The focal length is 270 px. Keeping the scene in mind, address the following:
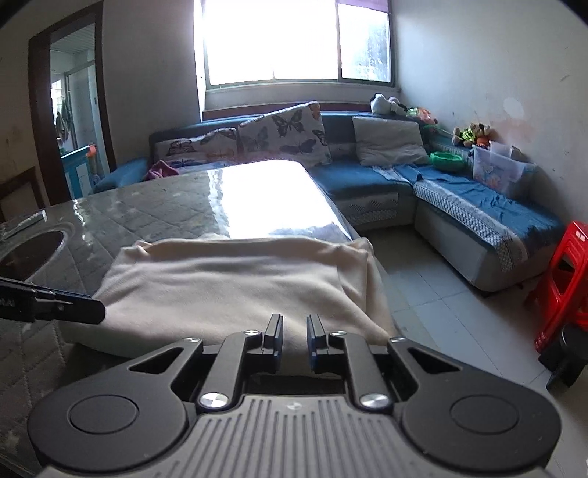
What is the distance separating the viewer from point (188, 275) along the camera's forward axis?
0.771 feet

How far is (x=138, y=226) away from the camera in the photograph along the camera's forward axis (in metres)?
0.386

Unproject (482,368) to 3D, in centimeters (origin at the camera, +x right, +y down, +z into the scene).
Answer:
(71.5, 43.0, 79.2)

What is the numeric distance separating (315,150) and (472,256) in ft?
4.045

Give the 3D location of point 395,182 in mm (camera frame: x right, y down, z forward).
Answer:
(594, -425, 1485)

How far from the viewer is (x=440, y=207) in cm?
127.7

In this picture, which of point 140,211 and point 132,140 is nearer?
point 140,211

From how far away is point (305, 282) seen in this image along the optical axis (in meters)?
0.219

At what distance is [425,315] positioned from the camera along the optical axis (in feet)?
3.454

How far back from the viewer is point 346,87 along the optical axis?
7.691 feet

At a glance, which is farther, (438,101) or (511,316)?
(438,101)

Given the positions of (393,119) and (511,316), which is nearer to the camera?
(511,316)

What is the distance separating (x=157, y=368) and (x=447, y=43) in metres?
2.648

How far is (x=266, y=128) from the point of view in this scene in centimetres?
172.2

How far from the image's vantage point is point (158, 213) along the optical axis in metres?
0.425

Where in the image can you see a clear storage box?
(496, 171)

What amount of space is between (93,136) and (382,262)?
4210mm

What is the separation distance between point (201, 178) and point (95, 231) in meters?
0.269

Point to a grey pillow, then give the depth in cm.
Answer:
(390, 142), 184.3 cm
